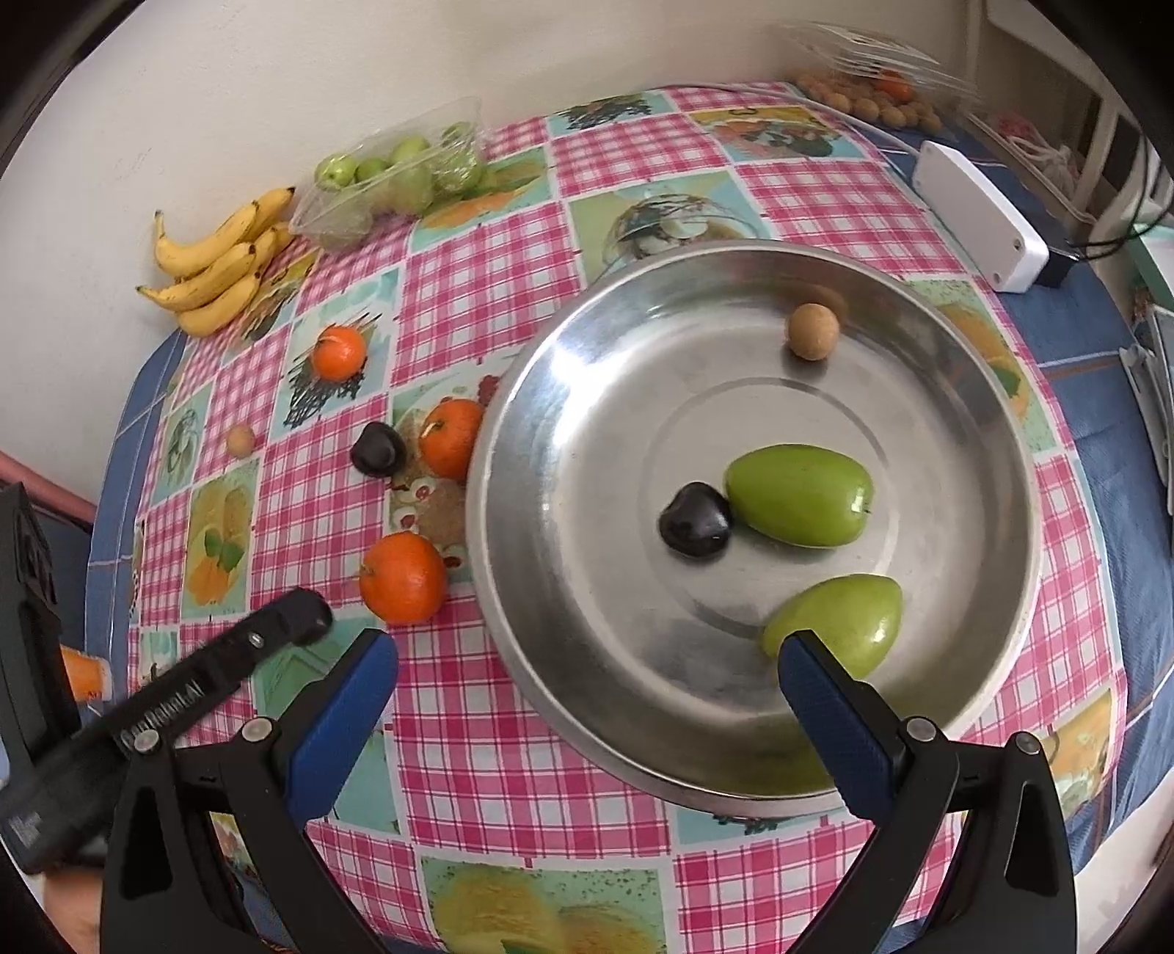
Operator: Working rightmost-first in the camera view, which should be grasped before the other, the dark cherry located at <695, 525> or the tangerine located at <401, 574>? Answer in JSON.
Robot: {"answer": "the dark cherry"}
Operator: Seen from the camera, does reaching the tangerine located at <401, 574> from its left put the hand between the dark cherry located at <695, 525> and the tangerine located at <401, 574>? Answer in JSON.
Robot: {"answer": "no"}
